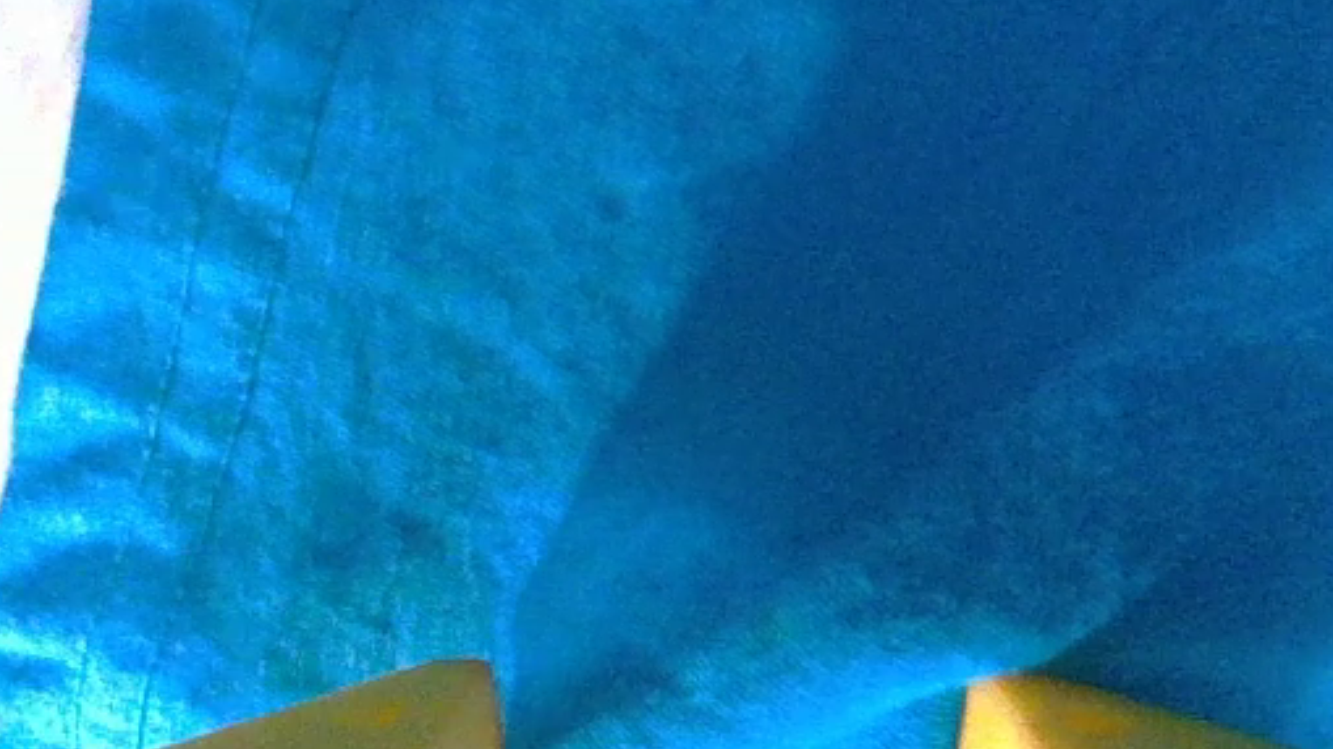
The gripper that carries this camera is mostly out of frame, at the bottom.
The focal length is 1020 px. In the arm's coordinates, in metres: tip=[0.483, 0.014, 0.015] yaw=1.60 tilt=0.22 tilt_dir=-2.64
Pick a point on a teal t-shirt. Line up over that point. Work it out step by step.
Teal t-shirt: pixel (666, 111)
Going straight down, the gripper lands at: (728, 718)
Gap right in the picture ≈ -0.004 m
Gap up in the picture ≈ 0.054 m
Picture right, in the arm's axes = (cos(yaw), sin(yaw)) = (cos(1.60), sin(1.60)) = (-0.029, 1.000)
Picture up, in the arm's axes = (-sin(yaw), cos(yaw)) = (-1.000, -0.029)
Move = gap right × picture right + gap up × picture up = -0.004 × (-0.029, 1.000) + 0.054 × (-1.000, -0.029) = (-0.054, -0.006) m
Goal = tip + move = (0.483, 0.014) + (-0.054, -0.006) = (0.429, 0.008) m
Distance to move = √((-0.054)² + (-0.006)²) = 0.054 m
Lined up to begin with (within 0.02 m)? 0.054 ≥ 0.02, so no
